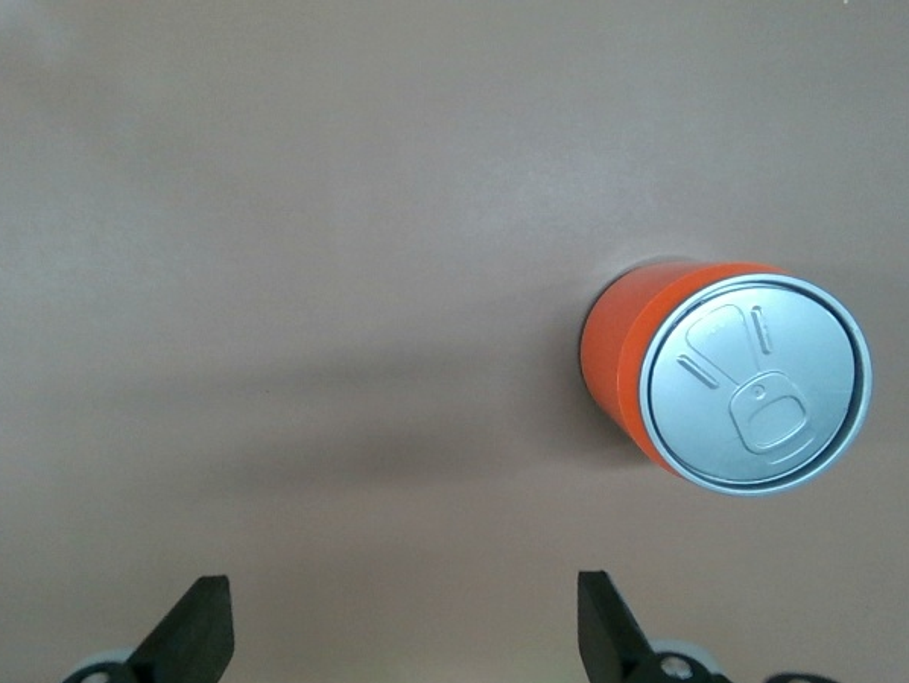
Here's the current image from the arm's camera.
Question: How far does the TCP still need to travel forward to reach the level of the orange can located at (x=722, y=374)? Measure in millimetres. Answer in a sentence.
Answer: That'd be 272 mm.

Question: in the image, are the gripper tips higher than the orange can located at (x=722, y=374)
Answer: No.

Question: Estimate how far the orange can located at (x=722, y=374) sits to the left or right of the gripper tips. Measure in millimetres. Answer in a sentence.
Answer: It's 219 mm right.

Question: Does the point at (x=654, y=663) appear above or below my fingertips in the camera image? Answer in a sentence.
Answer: The point at (x=654, y=663) appears below the fingertips in the camera image.

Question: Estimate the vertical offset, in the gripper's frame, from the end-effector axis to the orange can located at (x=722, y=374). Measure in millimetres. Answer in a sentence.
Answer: Offset is 23 mm up.

